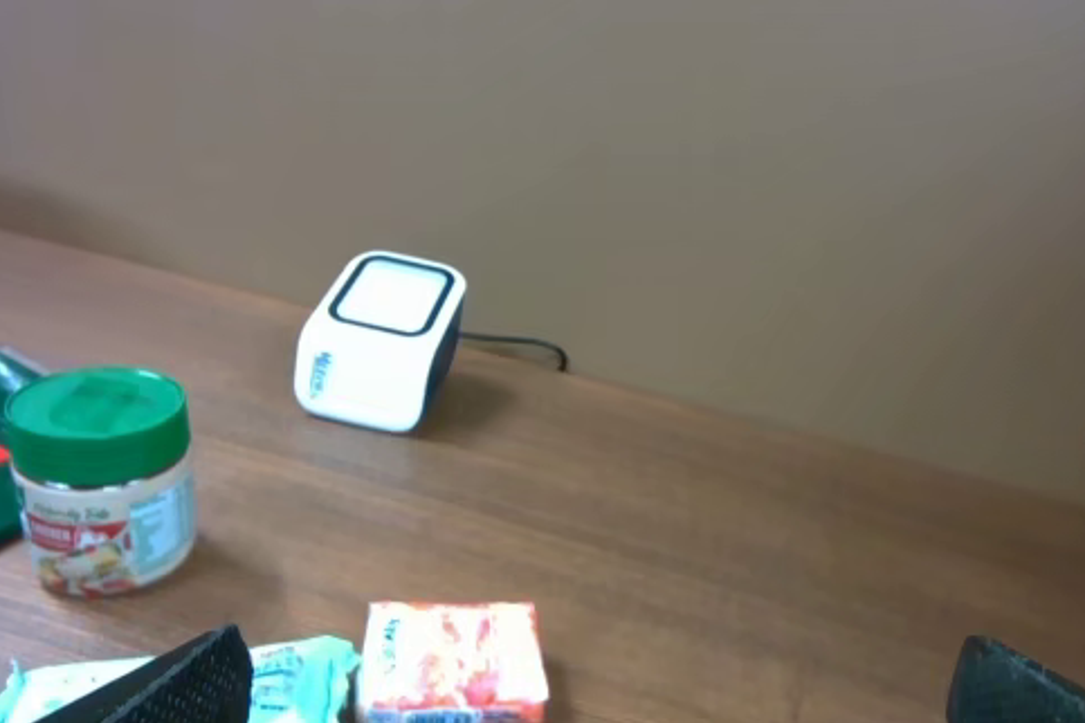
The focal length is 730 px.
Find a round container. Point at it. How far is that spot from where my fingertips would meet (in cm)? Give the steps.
Where the fingertips would meet: at (597, 669), depth ≈ 9.5 cm
Round container: at (99, 436), depth ≈ 28.9 cm
Ahead = object depth − fingertip depth = 28.9 − 9.5 = 19.4 cm
Right of the fingertips ≈ -20.0 cm
Down from the fingertips ≈ -2.1 cm
Distance = √(ahead² + right² + down²) = √(19.4² + (-20.0)² + (-2.1)²) = 27.9 cm
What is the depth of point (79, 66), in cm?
60.8
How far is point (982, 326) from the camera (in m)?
0.564
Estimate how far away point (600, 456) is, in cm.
52.1
